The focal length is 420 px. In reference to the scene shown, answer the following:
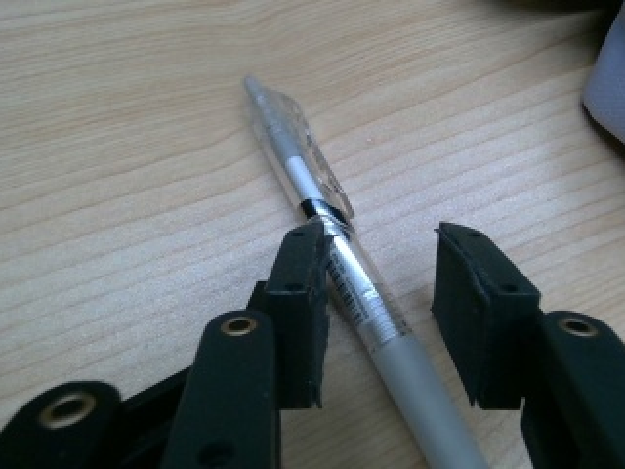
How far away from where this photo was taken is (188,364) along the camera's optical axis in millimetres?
105

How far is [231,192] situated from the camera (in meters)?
0.127

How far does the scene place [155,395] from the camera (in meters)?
0.065

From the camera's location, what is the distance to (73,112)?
143 millimetres

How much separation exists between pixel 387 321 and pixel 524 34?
0.437ft

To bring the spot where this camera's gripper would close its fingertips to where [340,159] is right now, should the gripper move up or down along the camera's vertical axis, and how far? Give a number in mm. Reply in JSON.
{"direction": "up", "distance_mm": 30}

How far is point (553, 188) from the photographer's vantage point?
0.124 meters

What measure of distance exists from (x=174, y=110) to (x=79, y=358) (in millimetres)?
80

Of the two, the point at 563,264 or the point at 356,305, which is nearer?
the point at 356,305

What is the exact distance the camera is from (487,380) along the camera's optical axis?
71mm

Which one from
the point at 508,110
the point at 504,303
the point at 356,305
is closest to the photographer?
the point at 504,303

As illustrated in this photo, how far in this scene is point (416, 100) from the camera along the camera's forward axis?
141 millimetres

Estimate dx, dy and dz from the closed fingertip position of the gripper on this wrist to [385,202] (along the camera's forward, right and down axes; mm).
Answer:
(12, 4, -16)

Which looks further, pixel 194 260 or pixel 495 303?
pixel 194 260

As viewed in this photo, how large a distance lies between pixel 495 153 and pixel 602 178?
0.033m

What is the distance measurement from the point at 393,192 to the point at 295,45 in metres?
0.070

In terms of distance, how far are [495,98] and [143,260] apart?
123 mm

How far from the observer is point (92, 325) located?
0.363 feet

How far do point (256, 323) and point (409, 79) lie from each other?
0.112m

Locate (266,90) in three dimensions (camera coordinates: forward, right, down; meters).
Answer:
(0.137, -0.015, -0.046)

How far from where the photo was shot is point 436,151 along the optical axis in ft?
0.431

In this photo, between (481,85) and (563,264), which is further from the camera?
(481,85)

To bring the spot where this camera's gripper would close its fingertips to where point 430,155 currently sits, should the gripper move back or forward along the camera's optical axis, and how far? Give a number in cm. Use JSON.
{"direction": "forward", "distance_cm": 1.9}

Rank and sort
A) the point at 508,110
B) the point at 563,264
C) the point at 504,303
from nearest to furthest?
the point at 504,303, the point at 563,264, the point at 508,110

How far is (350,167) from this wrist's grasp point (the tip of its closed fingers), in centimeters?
3.3

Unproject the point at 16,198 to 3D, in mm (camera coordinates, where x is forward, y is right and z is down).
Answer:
(128, -87, -11)

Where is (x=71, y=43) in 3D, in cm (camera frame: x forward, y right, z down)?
(15.8, -8.7, -6.9)
